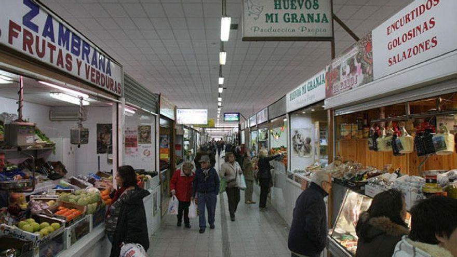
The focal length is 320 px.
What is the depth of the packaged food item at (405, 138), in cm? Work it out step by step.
Endpoints: (404, 126), (405, 153)
Real size ≈ 26.3 cm
Size in the image = √((405 - 404)² + (153 - 126)²) = 27 px
Distance from the camera = focal length · real size / size in the image = 320 · 26.3 / 27 = 311.7 cm
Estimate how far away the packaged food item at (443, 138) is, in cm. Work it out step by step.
Endpoints: (443, 124), (443, 155)
Real size ≈ 24.9 cm
Size in the image = 155 - 124 = 31 px
Distance from the camera = focal length · real size / size in the image = 320 · 24.9 / 31 = 257.0 cm
